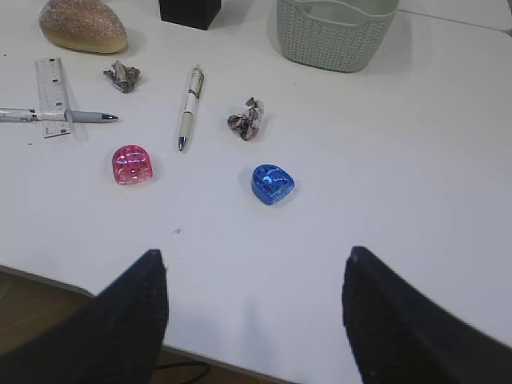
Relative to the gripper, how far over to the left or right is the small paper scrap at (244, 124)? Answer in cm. Left by 0.5 centimeters.
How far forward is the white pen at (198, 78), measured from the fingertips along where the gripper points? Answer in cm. Approximately 40.4 centimeters.
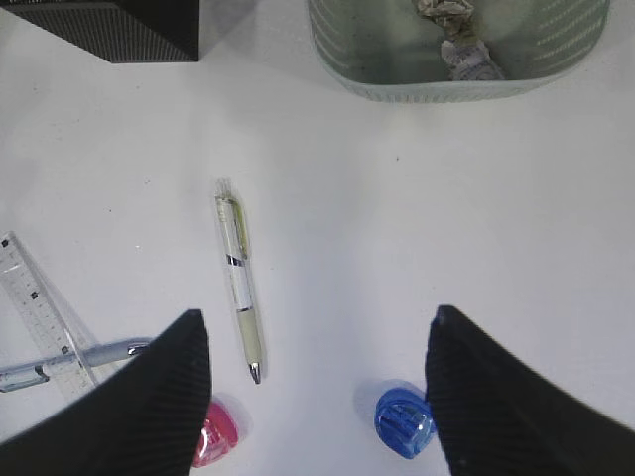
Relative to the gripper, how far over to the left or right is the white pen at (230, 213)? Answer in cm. Left by 5.7 centimeters.
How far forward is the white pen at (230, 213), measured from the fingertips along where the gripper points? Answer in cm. Approximately 22.5 centimeters.
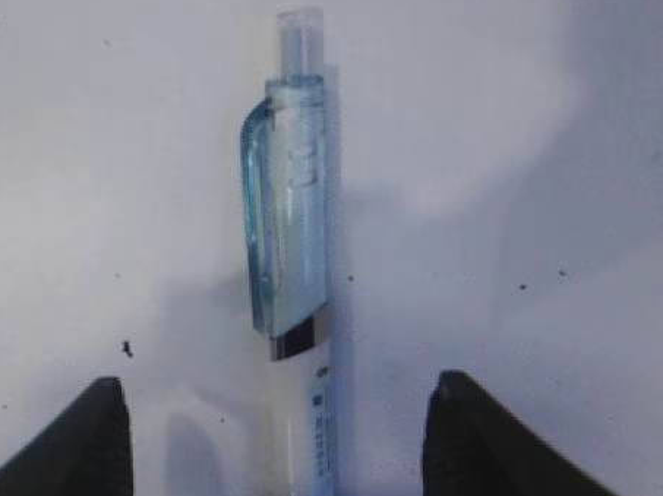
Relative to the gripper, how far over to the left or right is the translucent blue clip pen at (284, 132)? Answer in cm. Right by 0.3 centimeters.
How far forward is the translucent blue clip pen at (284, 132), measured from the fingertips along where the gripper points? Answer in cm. Approximately 3.2 centimeters.
